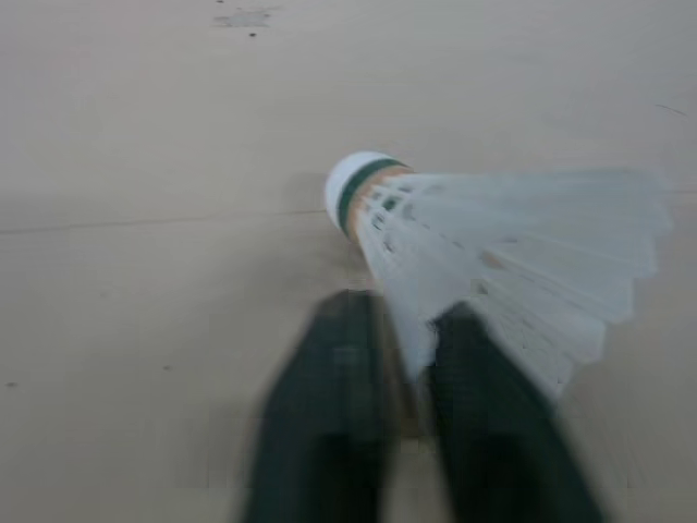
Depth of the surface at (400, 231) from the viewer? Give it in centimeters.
9.7
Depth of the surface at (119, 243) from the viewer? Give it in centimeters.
11.5
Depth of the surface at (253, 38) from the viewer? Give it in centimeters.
19.6
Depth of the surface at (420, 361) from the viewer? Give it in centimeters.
7.5
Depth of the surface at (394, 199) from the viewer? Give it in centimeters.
10.1
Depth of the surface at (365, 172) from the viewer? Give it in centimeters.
11.1
